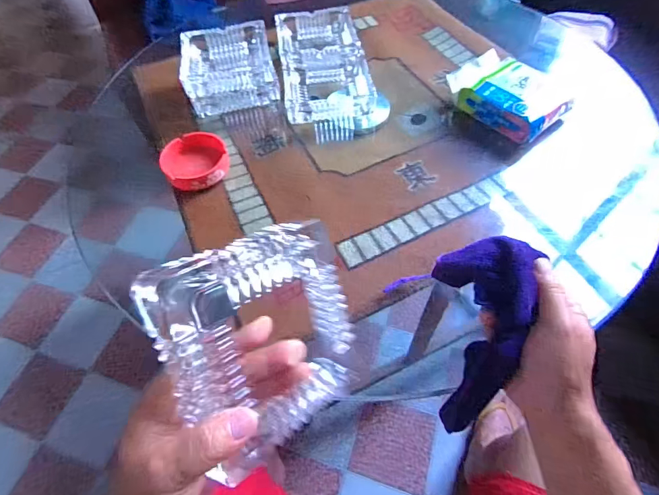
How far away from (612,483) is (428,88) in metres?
0.626

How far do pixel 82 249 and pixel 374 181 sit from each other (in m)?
1.233

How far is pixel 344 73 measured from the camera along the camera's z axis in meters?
0.706

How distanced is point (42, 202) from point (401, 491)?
4.938ft

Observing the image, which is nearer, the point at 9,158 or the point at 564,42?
the point at 564,42

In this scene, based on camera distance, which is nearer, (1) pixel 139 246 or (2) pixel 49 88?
(1) pixel 139 246

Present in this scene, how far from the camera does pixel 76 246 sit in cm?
137.0

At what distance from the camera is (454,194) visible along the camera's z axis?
564 mm

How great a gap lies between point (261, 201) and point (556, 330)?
1.358 ft

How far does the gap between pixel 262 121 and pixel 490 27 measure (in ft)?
3.173

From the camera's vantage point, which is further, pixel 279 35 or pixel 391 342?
pixel 391 342

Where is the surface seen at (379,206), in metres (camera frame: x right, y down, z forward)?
(0.073, -0.060, 0.559)

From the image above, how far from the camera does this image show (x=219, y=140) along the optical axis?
0.587 meters

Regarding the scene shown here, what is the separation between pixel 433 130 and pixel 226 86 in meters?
0.356

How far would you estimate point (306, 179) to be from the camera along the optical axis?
592 millimetres

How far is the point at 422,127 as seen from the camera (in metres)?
0.650

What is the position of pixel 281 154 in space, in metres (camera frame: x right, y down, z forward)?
(-0.079, -0.153, 0.631)

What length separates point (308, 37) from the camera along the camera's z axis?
0.790 metres

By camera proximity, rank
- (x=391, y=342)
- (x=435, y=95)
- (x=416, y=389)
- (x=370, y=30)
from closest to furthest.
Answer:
(x=435, y=95) → (x=370, y=30) → (x=416, y=389) → (x=391, y=342)

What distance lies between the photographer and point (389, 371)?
0.987 meters

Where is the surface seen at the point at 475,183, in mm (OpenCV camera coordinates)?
(217, -95, 570)

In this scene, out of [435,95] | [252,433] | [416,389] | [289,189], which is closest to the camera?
[252,433]

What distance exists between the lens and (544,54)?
3.982ft
